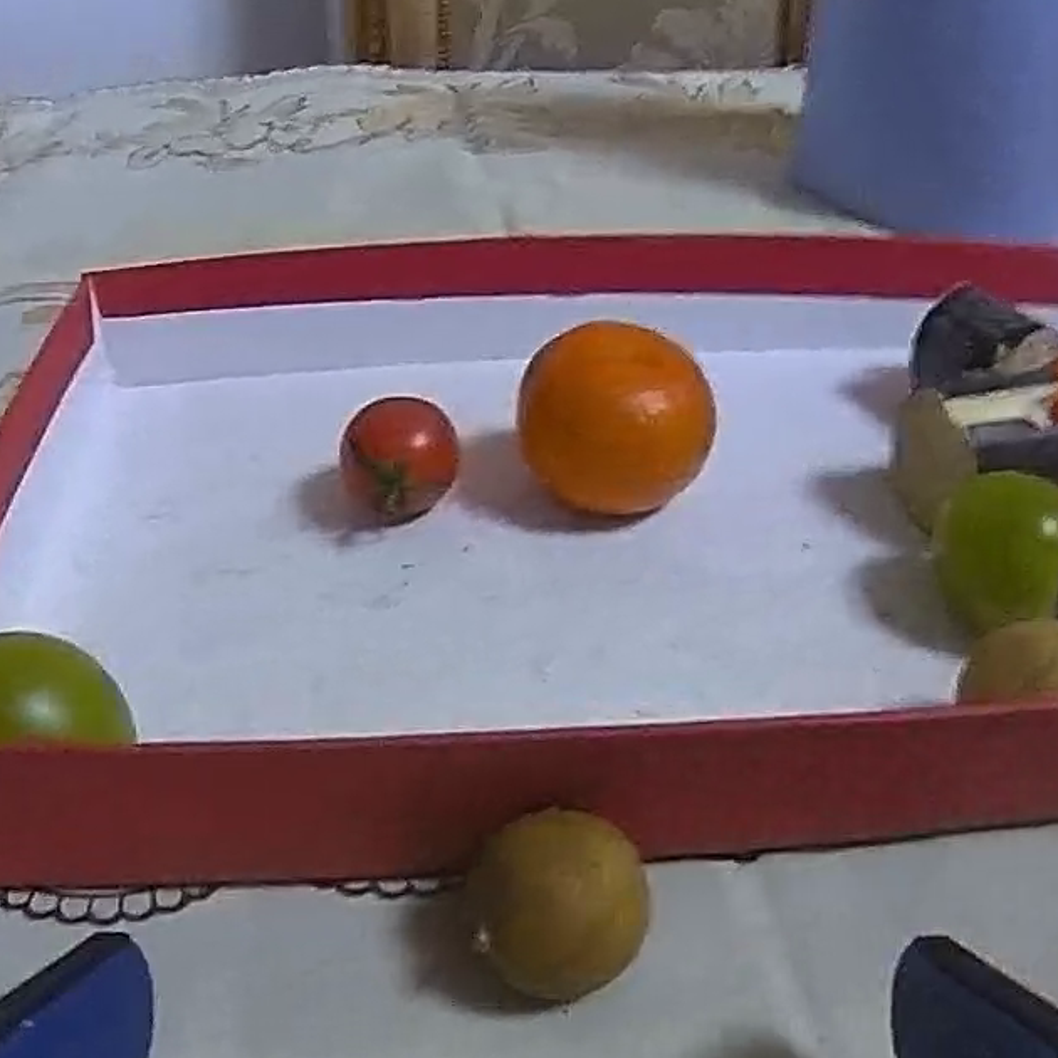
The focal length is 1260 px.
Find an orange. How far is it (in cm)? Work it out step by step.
Pixel: (620, 419)
Edges: (518, 419), (714, 419)
Apparent size = 714 - 518 = 196 px
Actual size: about 4.2 cm
Depth = focal length * actual size / apparent size = 1260 * 4.2 / 196 = 27.0 cm
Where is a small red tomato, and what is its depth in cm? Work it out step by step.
Pixel: (395, 457)
Edges: (356, 499), (443, 412)
Apparent size = sqrt((443 - 356)^2 + (499 - 412)^2) = 123 px
Actual size: about 2.6 cm
Depth = focal length * actual size / apparent size = 1260 * 2.6 / 123 = 26.6 cm
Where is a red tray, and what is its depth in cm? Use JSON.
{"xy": [518, 617], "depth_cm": 24.7}
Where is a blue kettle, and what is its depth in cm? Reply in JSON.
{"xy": [993, 86], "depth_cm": 39.2}
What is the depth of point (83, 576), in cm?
26.1
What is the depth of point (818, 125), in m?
0.453
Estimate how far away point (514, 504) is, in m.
0.279
